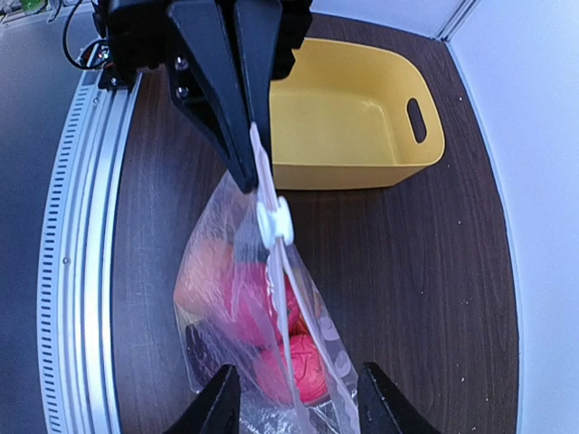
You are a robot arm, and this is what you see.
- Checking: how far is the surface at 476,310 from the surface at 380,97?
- ~41.8 centimetres
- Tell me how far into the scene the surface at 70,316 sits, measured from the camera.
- ~33.5 centimetres
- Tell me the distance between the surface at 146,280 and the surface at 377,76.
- ~48.1 centimetres
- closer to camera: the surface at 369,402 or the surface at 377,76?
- The surface at 369,402
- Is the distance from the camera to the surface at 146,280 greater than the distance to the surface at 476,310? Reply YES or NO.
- NO
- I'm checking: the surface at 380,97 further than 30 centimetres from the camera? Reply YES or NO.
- YES
